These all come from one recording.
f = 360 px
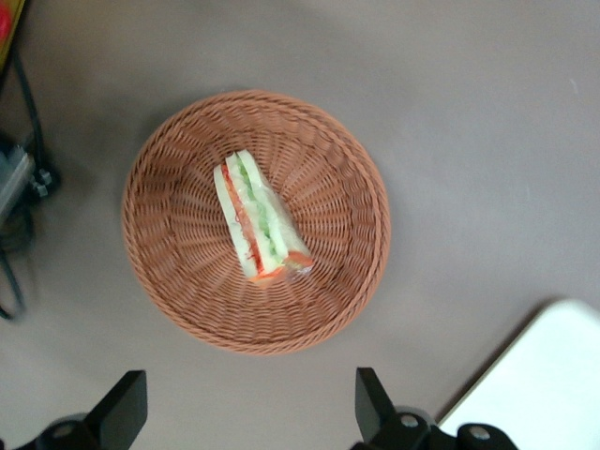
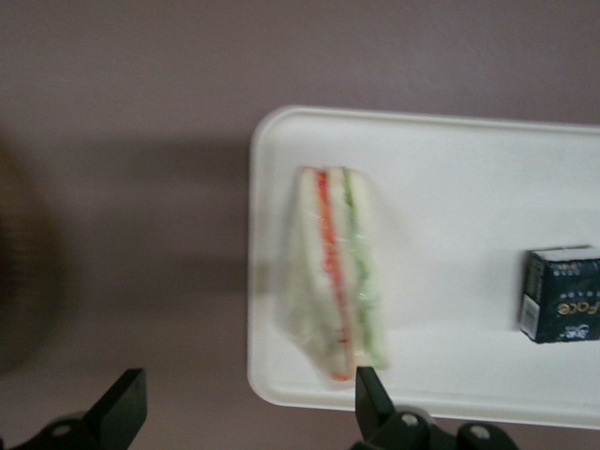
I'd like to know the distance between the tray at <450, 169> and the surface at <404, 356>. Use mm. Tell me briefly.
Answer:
Just about 172mm.
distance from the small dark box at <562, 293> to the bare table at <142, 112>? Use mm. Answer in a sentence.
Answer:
It comes to 355mm.
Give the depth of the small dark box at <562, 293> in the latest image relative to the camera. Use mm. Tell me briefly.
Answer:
Estimated at 279mm.
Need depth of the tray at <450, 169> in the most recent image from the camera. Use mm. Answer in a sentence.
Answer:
That's 282mm.
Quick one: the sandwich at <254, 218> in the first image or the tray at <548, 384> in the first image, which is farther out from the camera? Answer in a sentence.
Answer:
It's the tray.
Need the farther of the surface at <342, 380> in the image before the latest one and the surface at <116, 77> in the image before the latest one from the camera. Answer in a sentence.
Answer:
I think the surface at <342, 380> in the image before the latest one.
